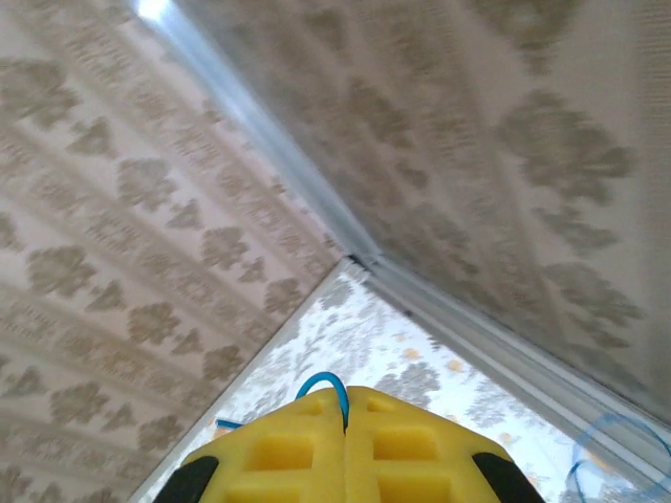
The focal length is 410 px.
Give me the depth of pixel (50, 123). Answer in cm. 41.6 centimeters.
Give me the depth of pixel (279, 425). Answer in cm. 7.3 centimeters.
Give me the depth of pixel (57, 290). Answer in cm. 47.6 centimeters.
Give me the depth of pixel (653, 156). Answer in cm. 15.7 centimeters.
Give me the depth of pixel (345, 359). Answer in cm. 55.1 centimeters.
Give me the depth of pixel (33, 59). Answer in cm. 39.1 centimeters.
